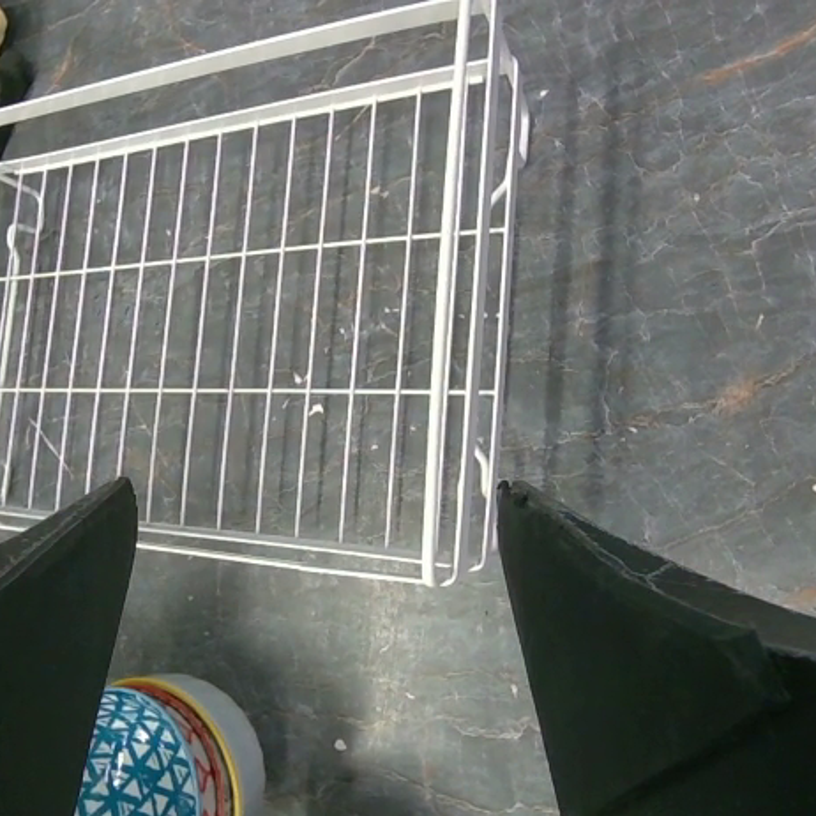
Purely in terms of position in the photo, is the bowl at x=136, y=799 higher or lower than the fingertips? lower
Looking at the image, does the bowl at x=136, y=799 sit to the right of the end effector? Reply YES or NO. NO
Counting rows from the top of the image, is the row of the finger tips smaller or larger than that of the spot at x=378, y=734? smaller
